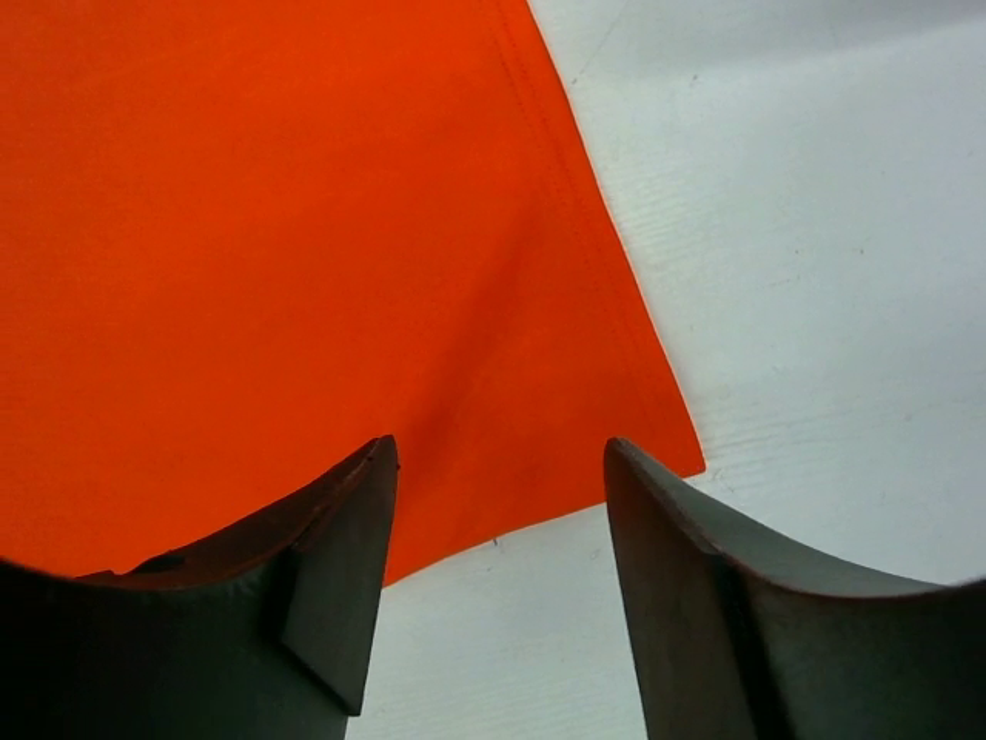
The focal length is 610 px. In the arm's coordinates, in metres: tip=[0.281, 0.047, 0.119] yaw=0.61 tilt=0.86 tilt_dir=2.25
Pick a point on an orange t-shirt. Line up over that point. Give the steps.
Orange t-shirt: at (305, 227)
Going straight down, the gripper lands at: (523, 417)
Error right in the picture ≈ -0.093 m
Error up in the picture ≈ 0.080 m
Picture right, in the arm's axes = (cos(yaw), sin(yaw)) = (cos(0.61), sin(0.61)) = (0.820, 0.573)
Picture up, in the arm's axes = (-sin(yaw), cos(yaw)) = (-0.573, 0.820)
Move = error right × picture right + error up × picture up = -0.093 × (0.820, 0.573) + 0.080 × (-0.573, 0.820) = (-0.122, 0.012) m
Target = tip + move = (0.281, 0.047) + (-0.122, 0.012) = (0.159, 0.059) m
Distance to move = √((-0.122)² + 0.012²) = 0.123 m
Already lined up (within 0.02 m)? 0.123 ≥ 0.02, so no
